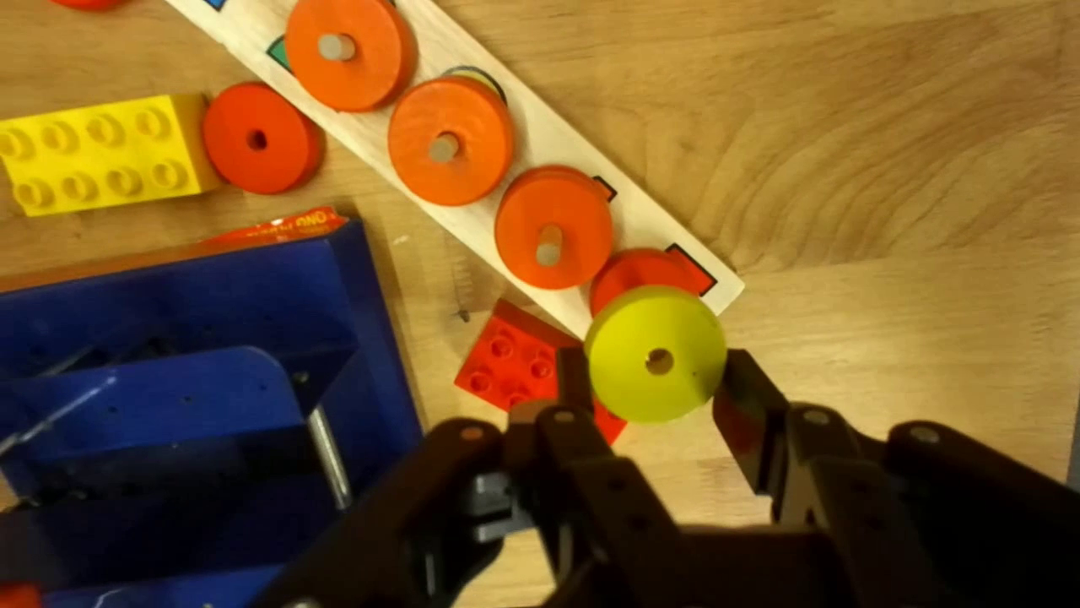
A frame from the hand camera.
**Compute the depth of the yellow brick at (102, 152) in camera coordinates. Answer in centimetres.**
Roughly 20.4 cm.

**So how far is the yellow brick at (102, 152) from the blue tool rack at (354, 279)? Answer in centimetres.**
approx 9.1 cm

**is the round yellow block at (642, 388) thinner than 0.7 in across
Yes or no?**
No.

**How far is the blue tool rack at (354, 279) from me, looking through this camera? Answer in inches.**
It's roughly 8.3 in from the lens.

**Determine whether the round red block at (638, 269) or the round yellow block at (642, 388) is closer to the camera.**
The round yellow block.

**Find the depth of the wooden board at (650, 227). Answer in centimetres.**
Its depth is about 21.3 cm.

